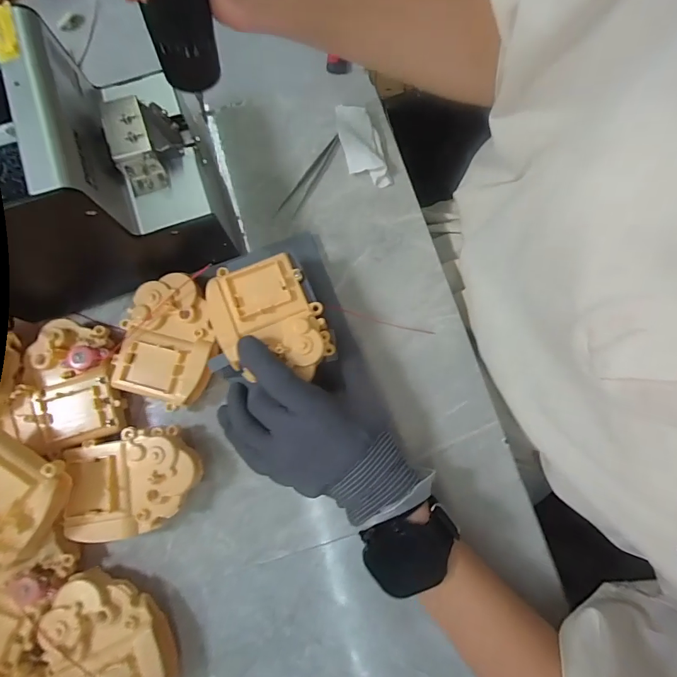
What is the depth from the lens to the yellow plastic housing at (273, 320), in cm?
28.8
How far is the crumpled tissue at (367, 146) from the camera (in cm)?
36.9
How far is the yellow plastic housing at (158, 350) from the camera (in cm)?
31.2
